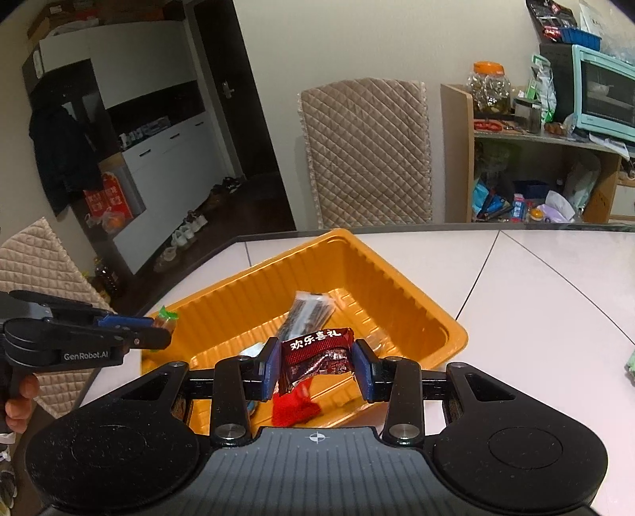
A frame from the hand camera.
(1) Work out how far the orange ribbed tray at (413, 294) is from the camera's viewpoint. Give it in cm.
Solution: approximately 25.3 cm
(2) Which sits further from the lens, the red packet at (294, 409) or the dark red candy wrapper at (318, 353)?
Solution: the red packet
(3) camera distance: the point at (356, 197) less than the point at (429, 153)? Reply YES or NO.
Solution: NO
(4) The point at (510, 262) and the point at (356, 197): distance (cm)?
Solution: approximately 75.1 cm
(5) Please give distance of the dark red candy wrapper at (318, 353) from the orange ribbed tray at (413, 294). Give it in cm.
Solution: approximately 14.9 cm
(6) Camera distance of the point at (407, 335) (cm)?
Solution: approximately 26.7 cm
